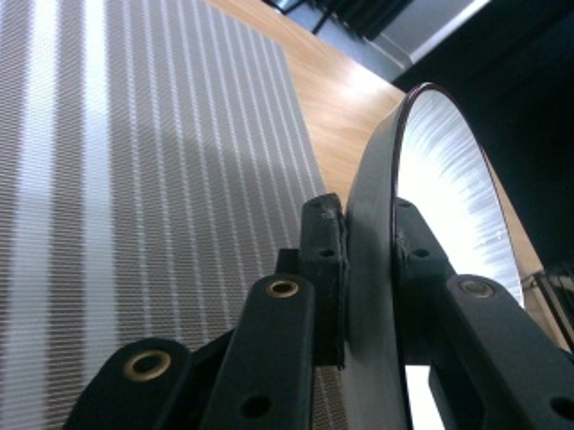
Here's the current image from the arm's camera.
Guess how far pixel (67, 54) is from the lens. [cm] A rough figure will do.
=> 20 centimetres
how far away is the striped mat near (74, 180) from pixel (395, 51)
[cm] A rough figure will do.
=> 284 centimetres
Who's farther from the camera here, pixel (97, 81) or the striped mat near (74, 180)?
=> Pixel (97, 81)
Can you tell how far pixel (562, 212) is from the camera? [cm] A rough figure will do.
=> 122 centimetres
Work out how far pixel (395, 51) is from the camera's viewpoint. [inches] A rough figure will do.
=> 104 inches
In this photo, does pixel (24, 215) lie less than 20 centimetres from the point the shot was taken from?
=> Yep
